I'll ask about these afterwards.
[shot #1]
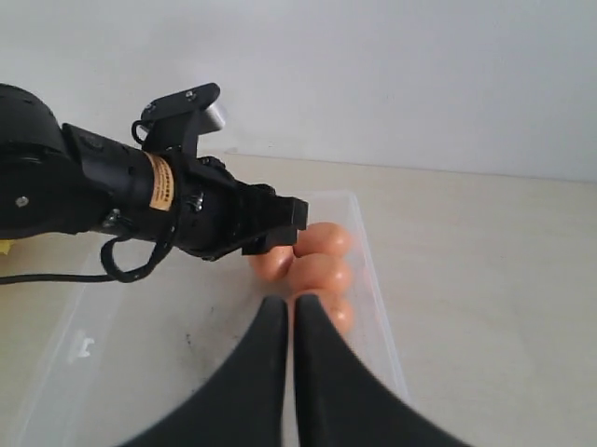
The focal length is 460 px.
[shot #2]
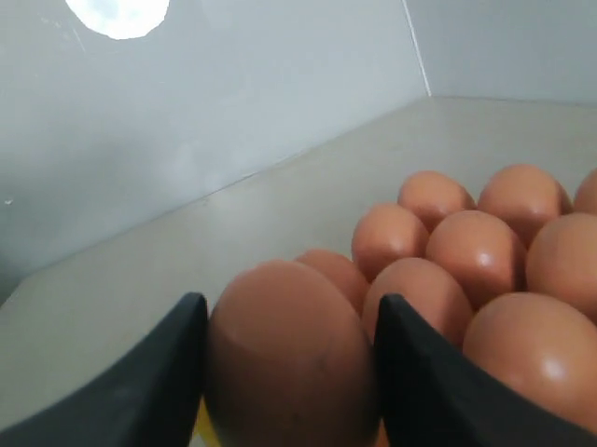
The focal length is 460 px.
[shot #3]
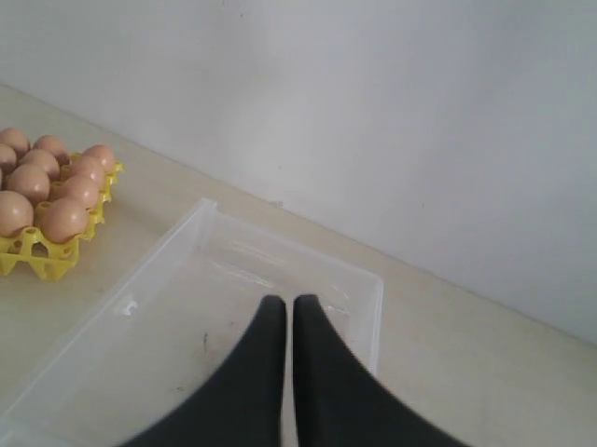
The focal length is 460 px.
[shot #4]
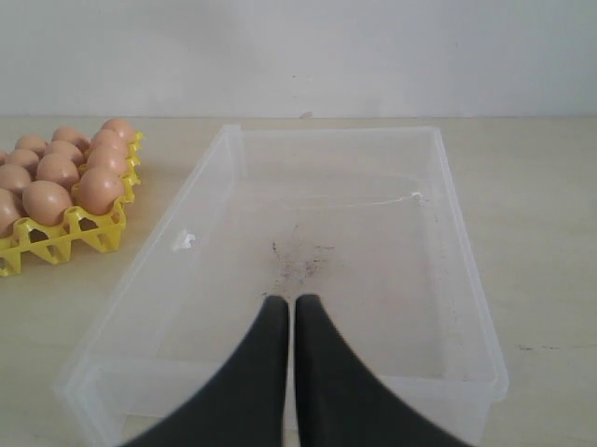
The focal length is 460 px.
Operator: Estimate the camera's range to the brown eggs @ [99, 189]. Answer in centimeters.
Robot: Approximately 47.0 cm
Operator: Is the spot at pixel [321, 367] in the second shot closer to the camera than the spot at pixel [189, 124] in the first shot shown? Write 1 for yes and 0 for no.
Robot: 1
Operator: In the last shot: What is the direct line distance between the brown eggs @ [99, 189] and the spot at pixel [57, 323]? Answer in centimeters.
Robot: Approximately 14.0 cm
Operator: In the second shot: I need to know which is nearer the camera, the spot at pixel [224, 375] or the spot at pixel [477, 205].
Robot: The spot at pixel [224, 375]
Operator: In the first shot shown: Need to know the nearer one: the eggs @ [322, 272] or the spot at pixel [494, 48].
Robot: The eggs @ [322, 272]
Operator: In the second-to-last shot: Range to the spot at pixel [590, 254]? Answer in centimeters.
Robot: Approximately 60.1 cm
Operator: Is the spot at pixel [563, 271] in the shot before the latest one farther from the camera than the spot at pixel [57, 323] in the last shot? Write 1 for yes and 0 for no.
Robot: 1
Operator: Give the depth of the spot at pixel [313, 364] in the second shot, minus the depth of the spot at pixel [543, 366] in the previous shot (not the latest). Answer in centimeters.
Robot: -50.2 cm
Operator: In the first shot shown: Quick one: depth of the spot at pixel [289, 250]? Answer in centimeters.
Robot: Approximately 44.4 cm
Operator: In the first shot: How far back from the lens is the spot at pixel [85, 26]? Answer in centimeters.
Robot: Approximately 57.1 cm
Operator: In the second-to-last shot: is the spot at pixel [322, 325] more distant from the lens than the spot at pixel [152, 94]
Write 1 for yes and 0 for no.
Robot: 0
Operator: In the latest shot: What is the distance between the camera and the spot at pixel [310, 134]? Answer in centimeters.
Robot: Approximately 52.5 cm
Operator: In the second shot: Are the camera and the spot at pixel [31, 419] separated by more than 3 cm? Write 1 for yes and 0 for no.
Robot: 1
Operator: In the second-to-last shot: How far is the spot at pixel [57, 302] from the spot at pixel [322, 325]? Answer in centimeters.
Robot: Approximately 43.7 cm
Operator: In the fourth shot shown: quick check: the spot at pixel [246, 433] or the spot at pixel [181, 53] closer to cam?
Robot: The spot at pixel [246, 433]
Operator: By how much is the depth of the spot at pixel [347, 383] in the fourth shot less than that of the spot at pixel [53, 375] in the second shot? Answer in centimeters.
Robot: 29.1 cm
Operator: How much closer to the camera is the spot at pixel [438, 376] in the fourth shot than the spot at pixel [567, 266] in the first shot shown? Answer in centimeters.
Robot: 17.4 cm
